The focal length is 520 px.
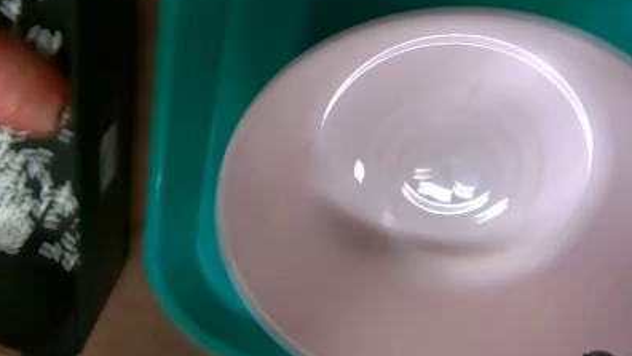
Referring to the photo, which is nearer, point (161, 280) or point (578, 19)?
point (578, 19)

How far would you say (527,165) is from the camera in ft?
0.51

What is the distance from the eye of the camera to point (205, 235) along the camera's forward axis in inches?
8.16

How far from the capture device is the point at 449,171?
0.17 meters

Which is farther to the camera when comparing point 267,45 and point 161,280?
point 161,280

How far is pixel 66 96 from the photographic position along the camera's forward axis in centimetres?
17.5

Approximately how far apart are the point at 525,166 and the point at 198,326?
142 millimetres

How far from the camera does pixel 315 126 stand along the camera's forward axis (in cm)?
16.3

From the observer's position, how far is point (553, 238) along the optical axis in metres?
0.16

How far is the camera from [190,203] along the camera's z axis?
195 mm

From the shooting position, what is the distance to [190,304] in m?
0.21

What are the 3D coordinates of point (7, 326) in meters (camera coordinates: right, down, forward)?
(-0.129, 0.062, 0.217)

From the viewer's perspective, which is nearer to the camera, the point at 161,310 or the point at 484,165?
the point at 484,165

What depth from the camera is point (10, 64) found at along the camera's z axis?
0.17 meters

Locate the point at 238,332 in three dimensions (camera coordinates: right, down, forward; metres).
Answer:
(-0.033, 0.066, 0.221)

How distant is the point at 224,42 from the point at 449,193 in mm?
87

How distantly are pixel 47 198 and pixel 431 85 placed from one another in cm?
16.4

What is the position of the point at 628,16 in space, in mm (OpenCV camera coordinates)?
(82, -43, 135)

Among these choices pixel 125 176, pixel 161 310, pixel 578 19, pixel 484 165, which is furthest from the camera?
pixel 161 310

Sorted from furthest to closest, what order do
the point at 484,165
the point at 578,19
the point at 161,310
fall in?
the point at 161,310 → the point at 484,165 → the point at 578,19

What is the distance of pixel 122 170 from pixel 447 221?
118 millimetres
